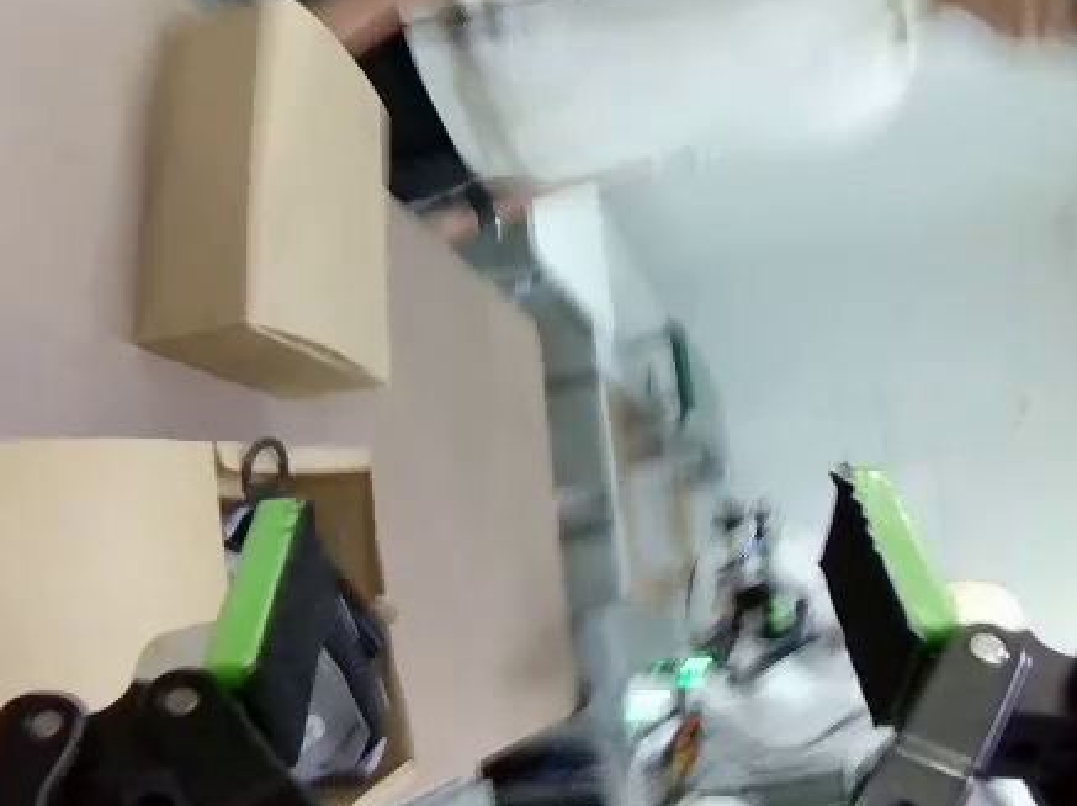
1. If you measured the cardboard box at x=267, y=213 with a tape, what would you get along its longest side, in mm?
267
